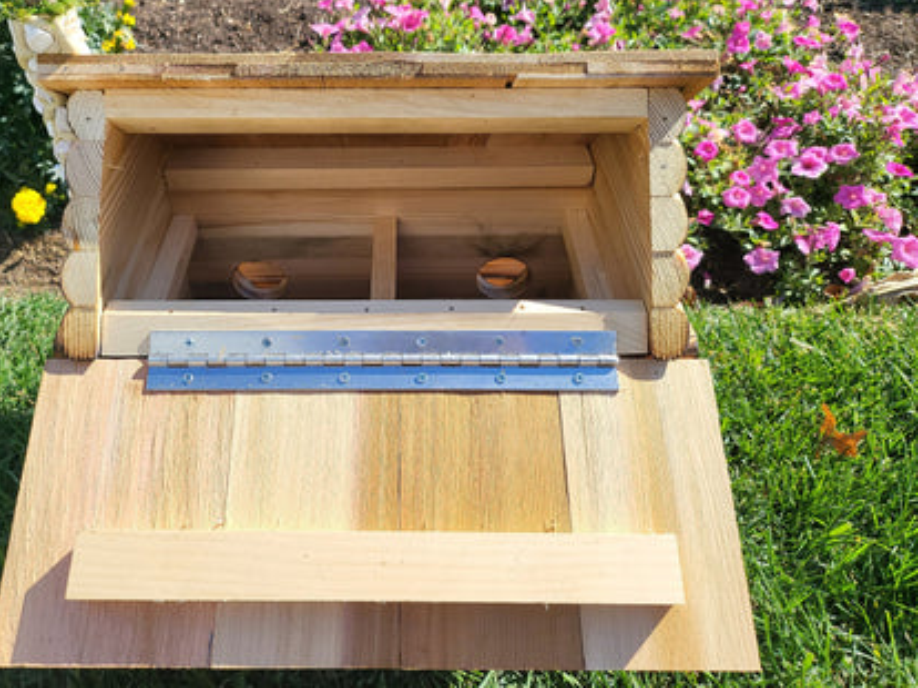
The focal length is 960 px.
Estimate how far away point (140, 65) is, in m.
0.607
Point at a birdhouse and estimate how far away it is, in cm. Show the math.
Pixel: (375, 371)
Edge pixels: (49, 365), (708, 378)
Span in the image = √((708 − 49)² + (378 − 365)²) = 659 px
True span ≈ 42.5 cm
Depth = focal length × true span / span in the image = 960 × 42.5 / 659 = 61.9 cm
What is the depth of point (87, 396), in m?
0.625
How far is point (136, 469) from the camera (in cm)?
60.4
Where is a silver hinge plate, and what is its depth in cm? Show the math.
Pixel: (382, 362)
Edge pixels: (151, 362), (617, 358)
Span in the image = √((617 − 151)² + (362 − 358)²) = 466 px
True span ≈ 30.7 cm
Depth = focal length × true span / span in the image = 960 × 30.7 / 466 = 63.2 cm
